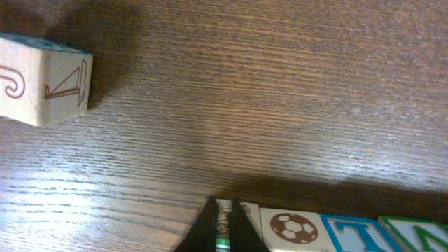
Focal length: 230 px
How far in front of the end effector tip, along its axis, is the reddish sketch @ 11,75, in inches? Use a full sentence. To be level with the reddish sketch @ 11,75, the gripper must still advance 0.5in.
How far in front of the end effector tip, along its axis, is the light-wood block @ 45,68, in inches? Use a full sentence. To be level with the light-wood block @ 45,68, the gripper must still advance 0.5in.
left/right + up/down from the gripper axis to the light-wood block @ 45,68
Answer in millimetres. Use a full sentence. To line the gripper up with the light-wood block @ 45,68 in its own frame, it should move 66mm left and 55mm up.
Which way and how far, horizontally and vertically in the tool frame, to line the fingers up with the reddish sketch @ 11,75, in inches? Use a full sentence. To center the reddish sketch @ 11,75 on the tool axis, the gripper moves 3.1in left and 2.1in up.
